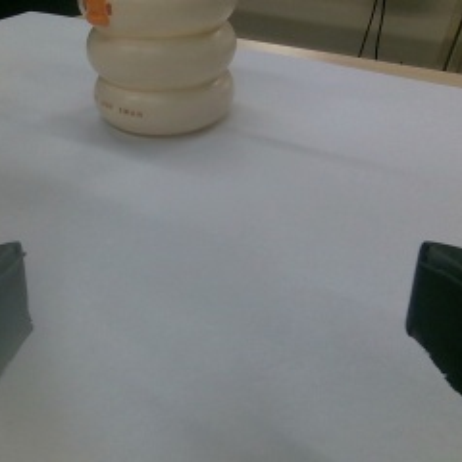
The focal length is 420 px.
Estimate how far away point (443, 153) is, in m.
0.259
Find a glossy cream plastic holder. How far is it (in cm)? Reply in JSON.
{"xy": [160, 45], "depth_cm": 25.0}
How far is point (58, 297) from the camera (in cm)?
18.0
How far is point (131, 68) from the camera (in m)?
0.258
